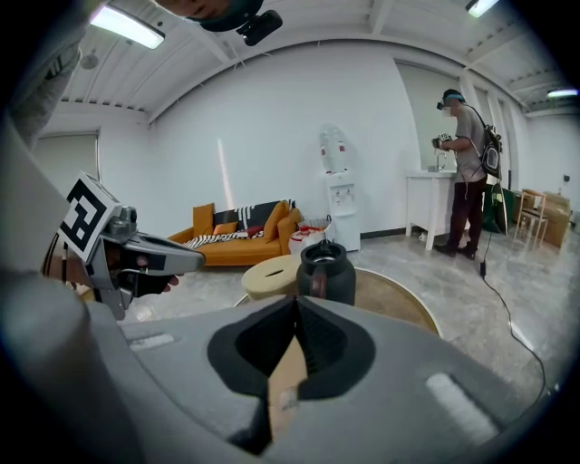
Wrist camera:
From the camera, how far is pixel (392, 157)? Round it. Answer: 1.3 m
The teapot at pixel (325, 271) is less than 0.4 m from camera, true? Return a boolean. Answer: True
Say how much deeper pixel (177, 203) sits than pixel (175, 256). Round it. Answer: 1.8 m
